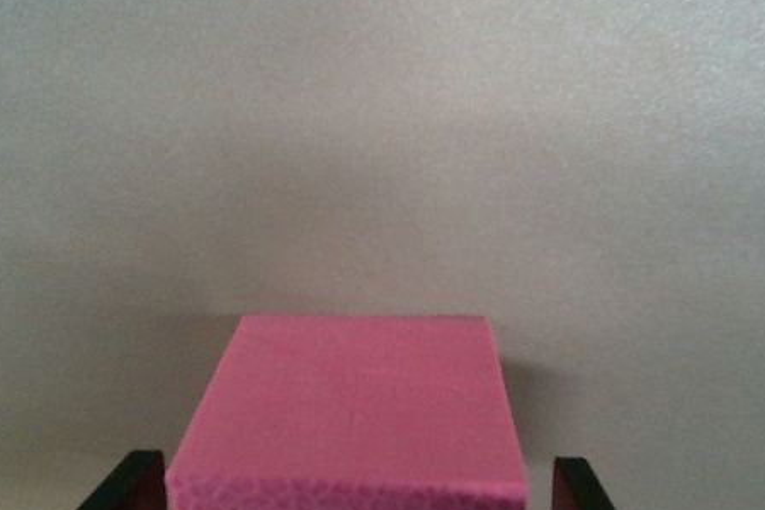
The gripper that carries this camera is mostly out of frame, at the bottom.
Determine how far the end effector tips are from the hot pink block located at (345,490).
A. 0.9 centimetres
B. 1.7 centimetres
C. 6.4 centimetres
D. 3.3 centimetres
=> C. 6.4 centimetres
